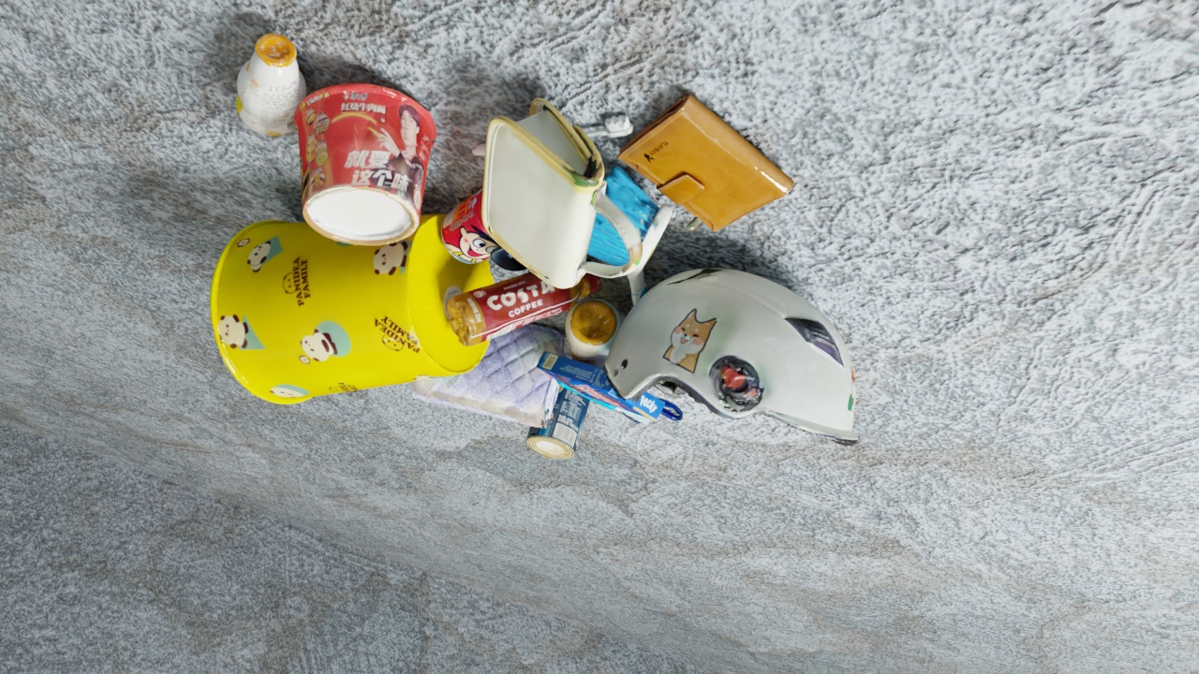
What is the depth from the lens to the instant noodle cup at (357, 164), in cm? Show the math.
Edge pixels: (367, 84), (367, 246)
Real size across the line of sight ≈ 15.8 cm
Size in the image = 246 - 84 = 162 px
Focal length ≈ 860 px
Distance = focal length * real size / size in the image = 860 * 15.8 / 162 = 83.9 cm
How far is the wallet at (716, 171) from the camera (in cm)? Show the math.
Edge pixels: (651, 122), (756, 209)
Real size across the line of sight ≈ 12.7 cm
Size in the image = sqrt((756 - 651)^2 + (209 - 122)^2) = 136 px
Distance = focal length * real size / size in the image = 860 * 12.7 / 136 = 80.3 cm
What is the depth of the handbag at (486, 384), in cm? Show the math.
Edge pixels: (412, 385), (558, 385)
Real size across the line of sight ≈ 20.0 cm
Size in the image = 558 - 412 = 146 px
Distance = focal length * real size / size in the image = 860 * 20.0 / 146 = 117.8 cm
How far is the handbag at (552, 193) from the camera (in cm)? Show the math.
Edge pixels: (534, 99), (620, 277)
Real size across the line of sight ≈ 18.3 cm
Size in the image = sqrt((620 - 534)^2 + (277 - 99)^2) = 198 px
Distance = focal length * real size / size in the image = 860 * 18.3 / 198 = 79.5 cm
